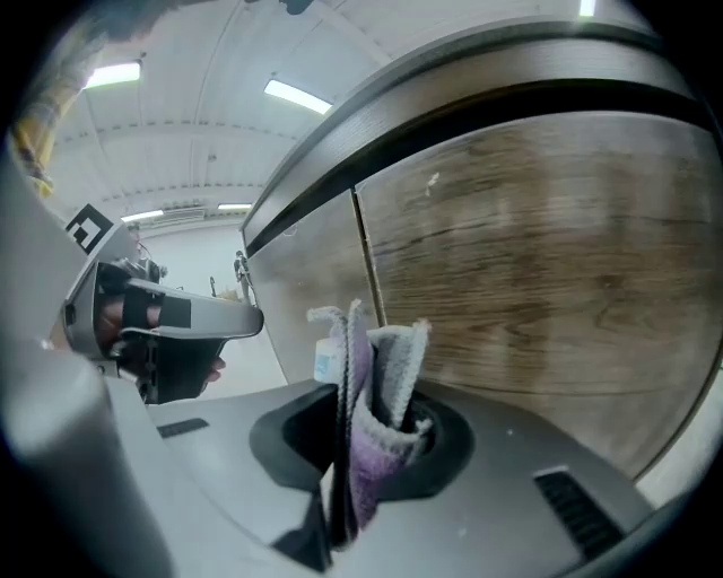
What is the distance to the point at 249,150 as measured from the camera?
203.6 cm

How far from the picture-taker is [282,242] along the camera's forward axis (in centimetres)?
25.1

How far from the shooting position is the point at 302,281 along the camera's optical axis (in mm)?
241

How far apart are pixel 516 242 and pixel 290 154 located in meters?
0.26

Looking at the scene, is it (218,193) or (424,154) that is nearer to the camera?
(424,154)

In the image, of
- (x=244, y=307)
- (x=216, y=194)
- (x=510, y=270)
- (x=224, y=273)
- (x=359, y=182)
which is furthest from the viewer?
(x=224, y=273)

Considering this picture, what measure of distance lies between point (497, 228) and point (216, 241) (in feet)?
17.34

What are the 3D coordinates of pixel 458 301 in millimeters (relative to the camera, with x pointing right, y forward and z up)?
(70, 119, -9)

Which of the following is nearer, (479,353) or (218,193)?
(479,353)

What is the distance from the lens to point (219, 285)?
3520 millimetres

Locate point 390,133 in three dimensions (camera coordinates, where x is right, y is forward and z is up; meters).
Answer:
(0.020, 0.108, 0.125)

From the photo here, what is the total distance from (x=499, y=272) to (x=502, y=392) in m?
0.10

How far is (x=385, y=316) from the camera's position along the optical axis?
165 millimetres

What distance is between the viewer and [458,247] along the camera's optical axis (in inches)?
4.32

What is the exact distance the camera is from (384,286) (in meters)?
0.16

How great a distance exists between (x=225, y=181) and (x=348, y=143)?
13.920ft

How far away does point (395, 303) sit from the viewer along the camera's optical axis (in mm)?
154
